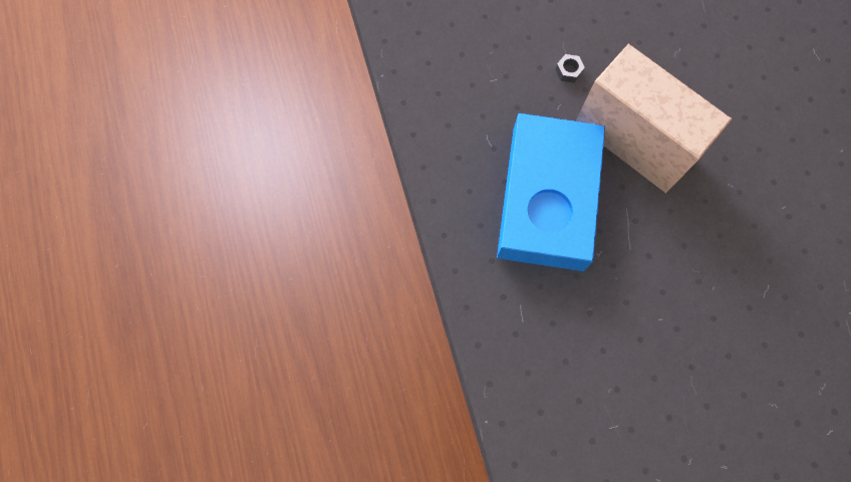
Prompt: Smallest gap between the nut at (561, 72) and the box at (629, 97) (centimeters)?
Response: about 1.5 centimeters

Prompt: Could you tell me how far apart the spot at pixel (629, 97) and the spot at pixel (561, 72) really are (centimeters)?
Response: about 6.0 centimeters

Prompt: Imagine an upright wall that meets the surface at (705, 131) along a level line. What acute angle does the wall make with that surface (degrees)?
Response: about 90 degrees

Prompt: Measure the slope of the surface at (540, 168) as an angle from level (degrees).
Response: about 0 degrees

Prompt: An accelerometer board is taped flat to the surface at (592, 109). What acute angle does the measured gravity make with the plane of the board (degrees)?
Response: about 0 degrees

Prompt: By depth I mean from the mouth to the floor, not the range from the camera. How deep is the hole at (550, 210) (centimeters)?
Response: about 0.4 centimeters

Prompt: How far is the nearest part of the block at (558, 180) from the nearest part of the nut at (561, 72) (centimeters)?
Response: about 3.3 centimeters

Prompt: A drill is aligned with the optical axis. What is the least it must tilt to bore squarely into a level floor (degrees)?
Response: about 16 degrees

